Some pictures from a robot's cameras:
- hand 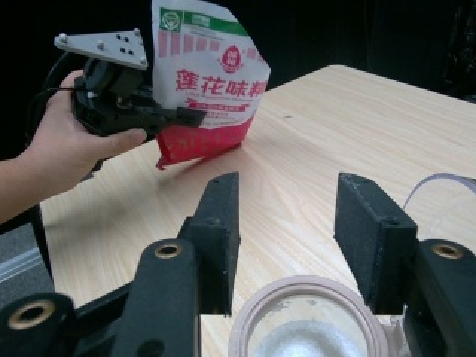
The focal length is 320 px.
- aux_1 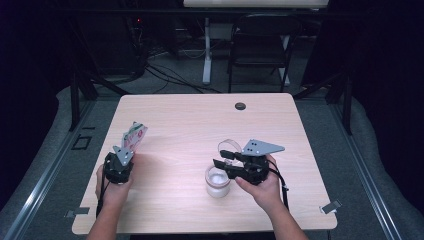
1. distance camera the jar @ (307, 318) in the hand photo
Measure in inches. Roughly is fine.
Approx. 7 inches
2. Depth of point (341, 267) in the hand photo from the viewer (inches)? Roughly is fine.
Approx. 12 inches
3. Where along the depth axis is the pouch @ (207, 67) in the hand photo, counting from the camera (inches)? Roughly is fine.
Approx. 14 inches
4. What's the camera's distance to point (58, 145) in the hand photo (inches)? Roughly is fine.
Approx. 12 inches
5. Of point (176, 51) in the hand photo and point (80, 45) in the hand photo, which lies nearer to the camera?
Point (80, 45) in the hand photo
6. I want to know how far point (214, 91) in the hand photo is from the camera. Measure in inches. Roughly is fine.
Approx. 15 inches
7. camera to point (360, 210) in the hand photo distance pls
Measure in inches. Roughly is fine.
Approx. 3 inches
